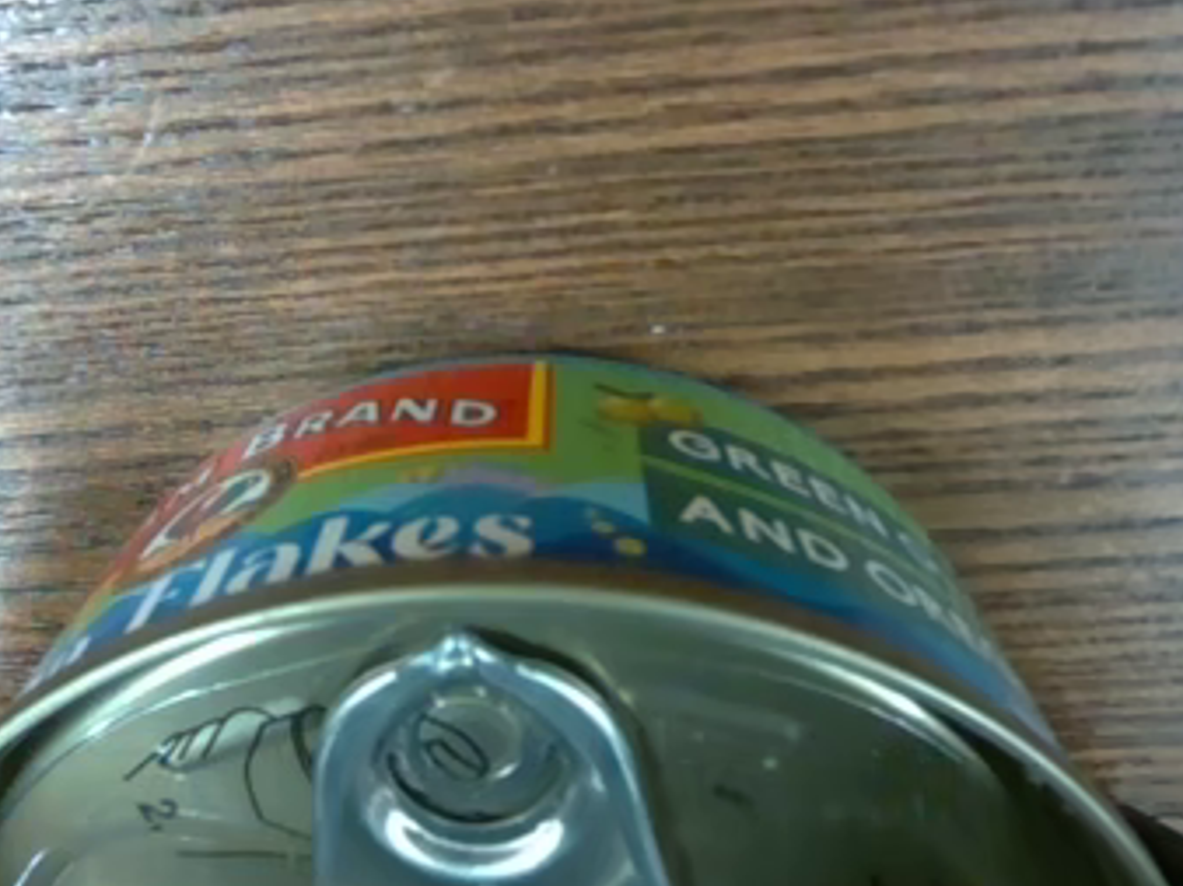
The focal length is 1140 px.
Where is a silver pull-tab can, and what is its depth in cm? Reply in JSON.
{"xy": [484, 821], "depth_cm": 6.3}
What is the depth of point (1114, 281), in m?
0.076
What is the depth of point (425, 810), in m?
0.063
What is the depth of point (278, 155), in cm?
7.5
